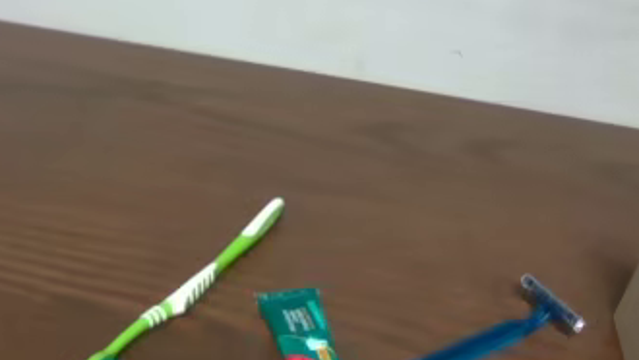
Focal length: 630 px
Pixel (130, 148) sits 46.9 cm from the camera.
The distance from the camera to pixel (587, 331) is 34.3 cm.
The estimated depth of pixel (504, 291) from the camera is 36.8 cm.
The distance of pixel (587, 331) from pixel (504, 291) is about 5.2 cm.
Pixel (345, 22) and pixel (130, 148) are 23.4 cm apart.
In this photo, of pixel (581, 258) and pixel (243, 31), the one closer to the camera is pixel (581, 258).
